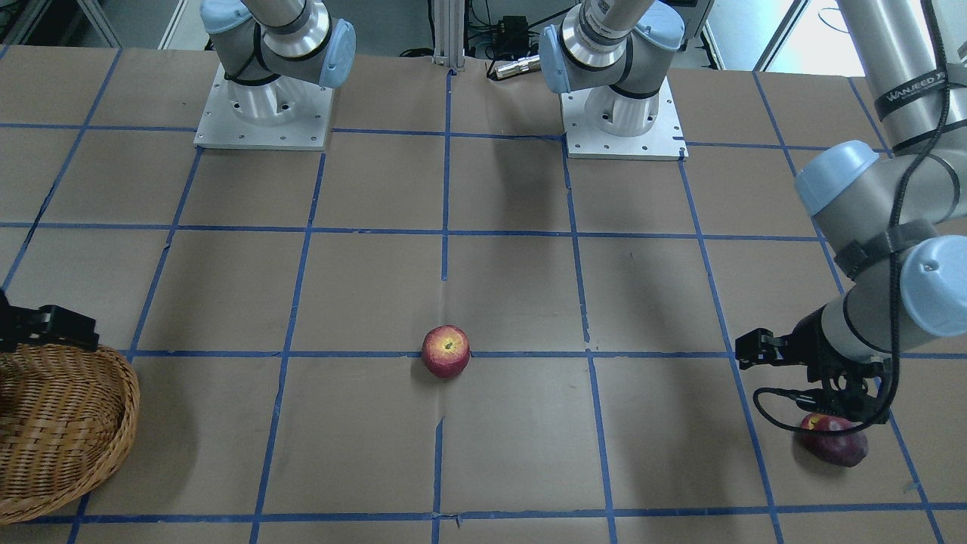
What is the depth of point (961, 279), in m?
0.420
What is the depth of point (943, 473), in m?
0.796
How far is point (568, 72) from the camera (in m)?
0.916
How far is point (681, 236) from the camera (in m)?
0.990
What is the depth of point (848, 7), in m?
0.567
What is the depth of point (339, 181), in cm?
102.0
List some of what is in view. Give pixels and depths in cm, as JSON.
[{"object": "aluminium frame post", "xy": [449, 17], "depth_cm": 109.2}]
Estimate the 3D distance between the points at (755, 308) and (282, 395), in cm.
79.9
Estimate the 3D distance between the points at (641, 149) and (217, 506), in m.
0.967
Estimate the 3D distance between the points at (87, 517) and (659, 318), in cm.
89.9
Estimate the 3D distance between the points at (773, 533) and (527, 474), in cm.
35.4
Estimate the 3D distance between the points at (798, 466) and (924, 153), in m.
0.494
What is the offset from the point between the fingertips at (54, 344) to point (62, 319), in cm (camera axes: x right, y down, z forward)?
7.1, -3.4, -7.7
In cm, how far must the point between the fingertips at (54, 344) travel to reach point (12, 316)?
11.3
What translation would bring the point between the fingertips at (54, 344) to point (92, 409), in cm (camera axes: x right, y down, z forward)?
-7.6, 11.6, 16.2
